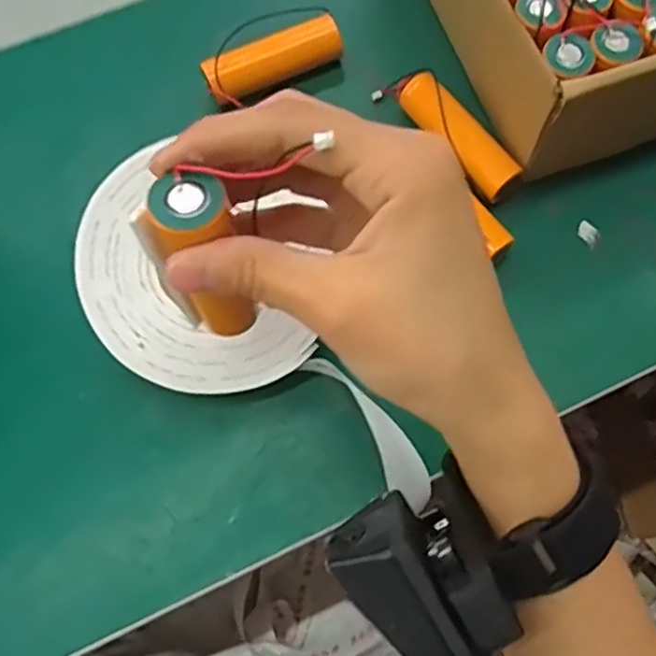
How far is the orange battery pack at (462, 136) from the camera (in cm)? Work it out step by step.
Endpoints: (405, 79), (506, 188)
Physical size ≈ 7.3 cm
Size in pixels = √((506 - 405)² + (188 - 79)²) = 149 px
Focal length ≈ 670 px
Distance from the camera = focal length × physical size / size in pixels = 670 × 7.3 / 149 = 32.8 cm
